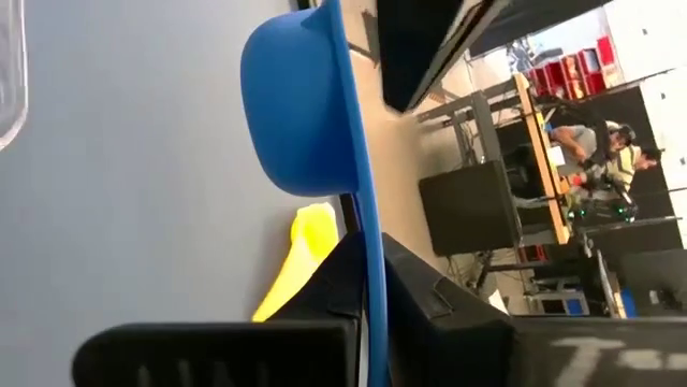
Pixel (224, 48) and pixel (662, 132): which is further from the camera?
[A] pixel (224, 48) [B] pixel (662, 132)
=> B
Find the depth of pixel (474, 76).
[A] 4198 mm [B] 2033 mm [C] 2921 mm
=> A
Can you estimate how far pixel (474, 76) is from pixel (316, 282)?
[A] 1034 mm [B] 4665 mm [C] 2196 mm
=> B
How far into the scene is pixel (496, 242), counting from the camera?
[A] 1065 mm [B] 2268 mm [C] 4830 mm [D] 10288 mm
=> B
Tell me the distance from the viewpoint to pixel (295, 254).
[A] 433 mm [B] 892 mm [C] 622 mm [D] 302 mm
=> D
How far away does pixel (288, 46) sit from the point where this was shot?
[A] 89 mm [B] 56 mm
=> A
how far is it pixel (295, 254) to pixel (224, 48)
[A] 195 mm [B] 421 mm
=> A
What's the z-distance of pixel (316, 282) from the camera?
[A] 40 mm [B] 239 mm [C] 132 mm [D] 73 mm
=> D
